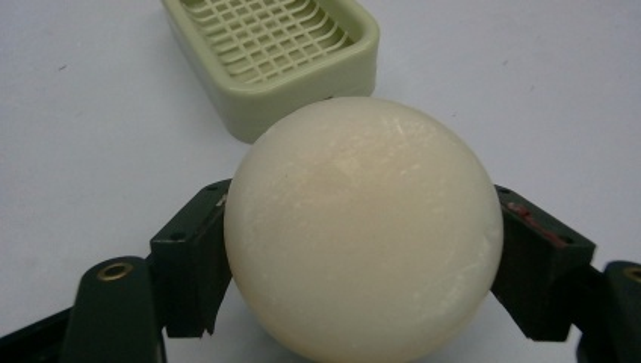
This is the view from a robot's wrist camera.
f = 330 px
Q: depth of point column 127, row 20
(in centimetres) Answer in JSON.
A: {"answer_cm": 20.9}
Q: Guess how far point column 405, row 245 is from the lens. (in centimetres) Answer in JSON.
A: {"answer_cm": 6.7}
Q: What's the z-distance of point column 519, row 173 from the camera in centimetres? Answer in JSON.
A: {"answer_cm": 15.5}
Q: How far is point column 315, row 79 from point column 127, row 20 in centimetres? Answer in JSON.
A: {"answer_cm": 14.9}
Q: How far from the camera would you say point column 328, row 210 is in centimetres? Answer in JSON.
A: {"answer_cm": 6.9}
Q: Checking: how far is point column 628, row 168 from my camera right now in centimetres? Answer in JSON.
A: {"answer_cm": 15.6}
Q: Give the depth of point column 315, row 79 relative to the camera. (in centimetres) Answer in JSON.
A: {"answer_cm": 14.6}
